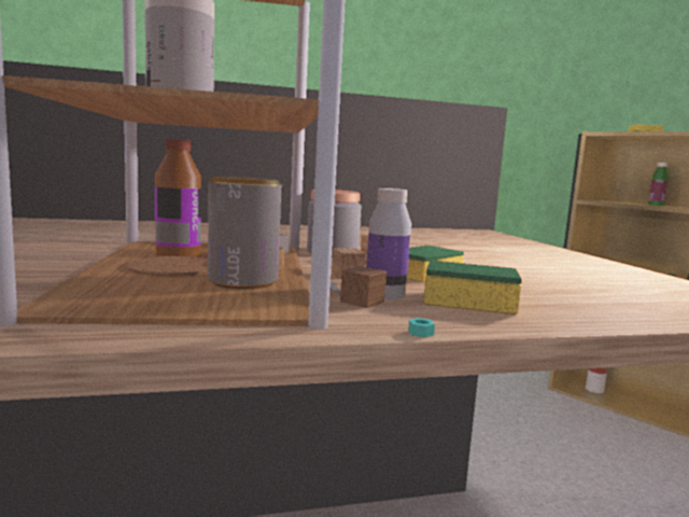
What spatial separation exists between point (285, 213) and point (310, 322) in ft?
2.33

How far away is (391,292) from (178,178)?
30.8 cm

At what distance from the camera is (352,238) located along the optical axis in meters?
0.76

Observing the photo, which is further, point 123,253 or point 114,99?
point 123,253

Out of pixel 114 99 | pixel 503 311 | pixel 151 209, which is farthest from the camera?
pixel 151 209

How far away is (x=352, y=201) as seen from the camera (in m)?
0.75

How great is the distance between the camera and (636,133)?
5.796 feet

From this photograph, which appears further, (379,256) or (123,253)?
(123,253)

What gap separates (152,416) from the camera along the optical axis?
3.681 feet

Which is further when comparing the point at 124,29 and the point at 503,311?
the point at 124,29

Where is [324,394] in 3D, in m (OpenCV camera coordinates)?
(-0.047, 0.322, 1.218)

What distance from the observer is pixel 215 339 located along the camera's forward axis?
387 millimetres

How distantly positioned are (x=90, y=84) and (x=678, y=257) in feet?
6.70

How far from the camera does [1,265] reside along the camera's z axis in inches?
14.99

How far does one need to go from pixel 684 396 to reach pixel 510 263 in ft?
5.10

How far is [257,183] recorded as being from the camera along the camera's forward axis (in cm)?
50.3

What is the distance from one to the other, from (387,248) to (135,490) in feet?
3.15

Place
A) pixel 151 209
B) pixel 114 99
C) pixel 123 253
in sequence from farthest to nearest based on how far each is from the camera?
pixel 151 209 > pixel 123 253 > pixel 114 99

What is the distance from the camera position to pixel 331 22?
383 millimetres

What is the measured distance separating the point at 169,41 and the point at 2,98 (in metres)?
0.19

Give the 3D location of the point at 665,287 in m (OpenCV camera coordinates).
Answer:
(0.425, 0.038, 0.683)

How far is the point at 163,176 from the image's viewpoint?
640 mm

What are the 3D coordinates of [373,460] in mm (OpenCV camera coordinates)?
(71, 504, 1285)
